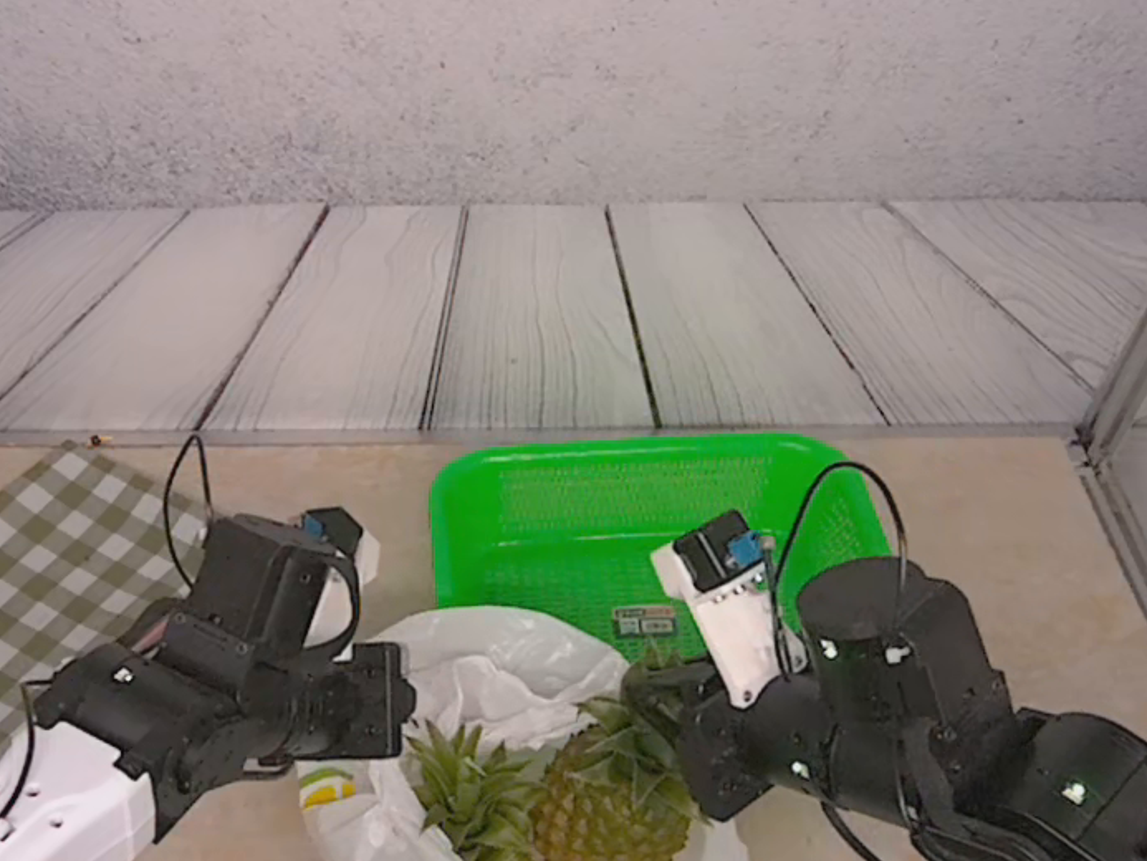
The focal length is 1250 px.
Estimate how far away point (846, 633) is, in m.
0.525
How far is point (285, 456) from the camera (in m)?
1.233
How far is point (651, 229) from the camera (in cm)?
110.4
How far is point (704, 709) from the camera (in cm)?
61.5
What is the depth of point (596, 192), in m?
1.078
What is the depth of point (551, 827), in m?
0.786
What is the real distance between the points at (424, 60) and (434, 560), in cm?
39.6
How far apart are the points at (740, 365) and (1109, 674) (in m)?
0.426
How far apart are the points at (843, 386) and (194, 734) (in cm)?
88.4
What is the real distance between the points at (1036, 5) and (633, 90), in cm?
30.7
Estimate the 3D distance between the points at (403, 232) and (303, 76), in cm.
16.4
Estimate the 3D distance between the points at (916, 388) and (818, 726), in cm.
74.9
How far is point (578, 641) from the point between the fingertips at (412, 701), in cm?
13.6
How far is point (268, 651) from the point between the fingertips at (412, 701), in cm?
19.6
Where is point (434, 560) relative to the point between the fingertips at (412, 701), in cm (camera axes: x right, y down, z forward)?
1.2, -8.5, 21.1
